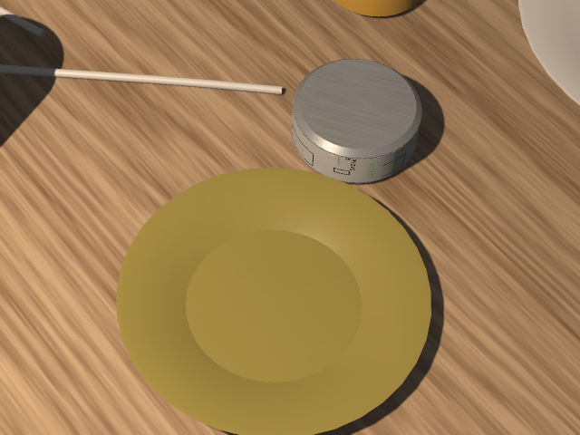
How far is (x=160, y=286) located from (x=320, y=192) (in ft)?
0.40

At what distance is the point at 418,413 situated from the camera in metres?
0.68

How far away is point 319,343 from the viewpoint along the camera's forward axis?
70.3cm

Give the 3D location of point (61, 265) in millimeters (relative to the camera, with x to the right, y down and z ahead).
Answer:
(-142, 30, 733)

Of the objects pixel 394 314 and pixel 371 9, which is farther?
pixel 371 9

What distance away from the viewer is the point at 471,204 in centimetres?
77.0

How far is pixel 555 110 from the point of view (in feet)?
2.69

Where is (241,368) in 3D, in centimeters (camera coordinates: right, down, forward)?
(-2.8, 8.9, 69.2)

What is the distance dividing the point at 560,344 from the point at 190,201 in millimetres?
245

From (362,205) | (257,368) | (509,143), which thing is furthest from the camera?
(509,143)

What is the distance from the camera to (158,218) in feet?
2.42

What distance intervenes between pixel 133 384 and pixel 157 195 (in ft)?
0.45

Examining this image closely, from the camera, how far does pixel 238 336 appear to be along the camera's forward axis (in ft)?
2.31

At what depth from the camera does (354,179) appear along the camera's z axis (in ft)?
2.52

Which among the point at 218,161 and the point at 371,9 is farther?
the point at 371,9

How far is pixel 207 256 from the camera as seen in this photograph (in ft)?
2.41

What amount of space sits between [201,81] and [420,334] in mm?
245
